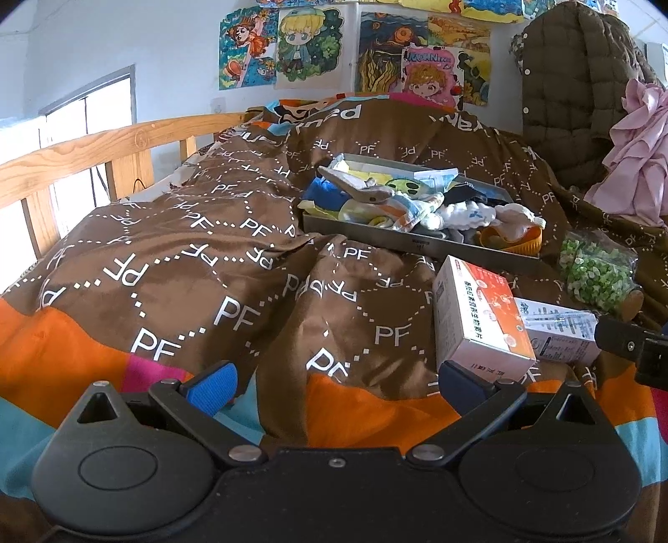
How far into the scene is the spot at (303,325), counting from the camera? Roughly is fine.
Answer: Around 21 centimeters.
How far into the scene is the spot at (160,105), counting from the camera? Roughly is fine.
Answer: Around 106 centimeters.
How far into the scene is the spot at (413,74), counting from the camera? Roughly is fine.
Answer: Around 94 centimeters.
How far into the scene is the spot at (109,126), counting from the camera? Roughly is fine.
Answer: Around 111 centimeters.
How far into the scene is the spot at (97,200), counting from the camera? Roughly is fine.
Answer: Around 140 centimeters.
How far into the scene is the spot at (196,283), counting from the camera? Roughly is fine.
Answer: Around 23 centimeters.
